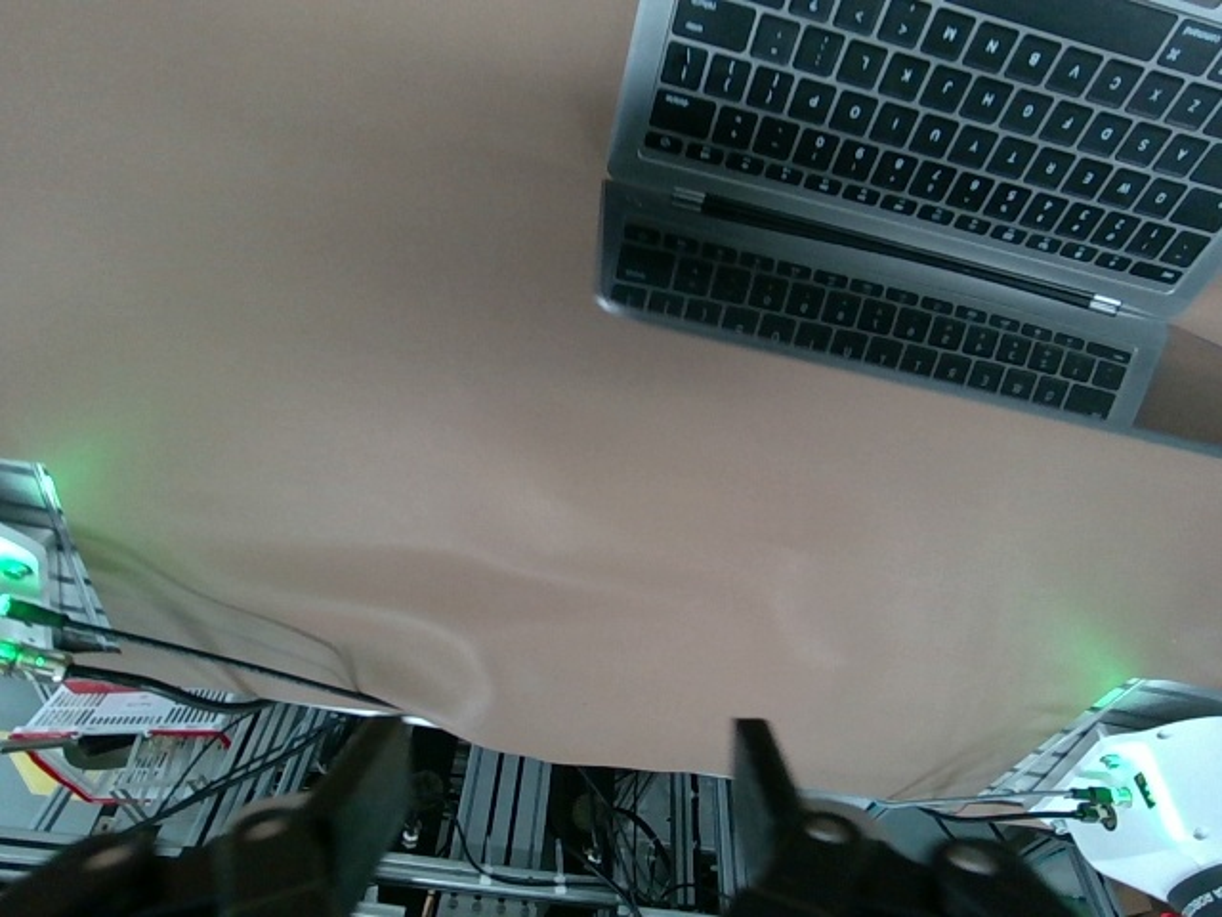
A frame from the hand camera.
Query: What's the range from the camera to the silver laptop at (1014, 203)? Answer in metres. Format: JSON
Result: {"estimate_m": 0.341}
